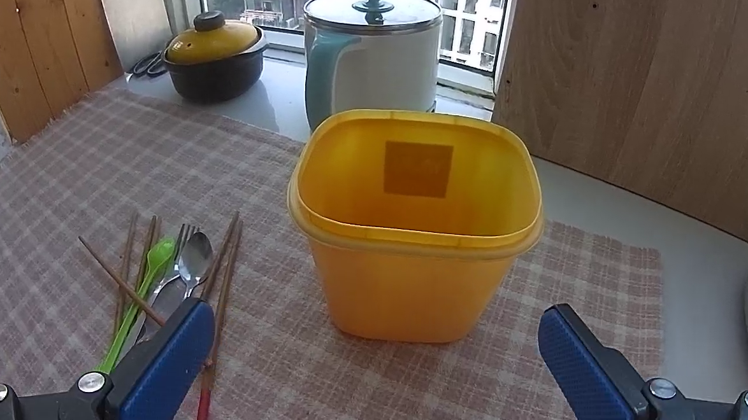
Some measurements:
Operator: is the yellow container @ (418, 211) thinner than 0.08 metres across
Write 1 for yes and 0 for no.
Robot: 0
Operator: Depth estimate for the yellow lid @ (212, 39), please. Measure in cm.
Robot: approx. 51 centimetres
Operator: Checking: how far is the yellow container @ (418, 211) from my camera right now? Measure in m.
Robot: approx. 0.32 metres
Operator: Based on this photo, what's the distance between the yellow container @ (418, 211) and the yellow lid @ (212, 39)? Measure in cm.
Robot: approx. 41 centimetres
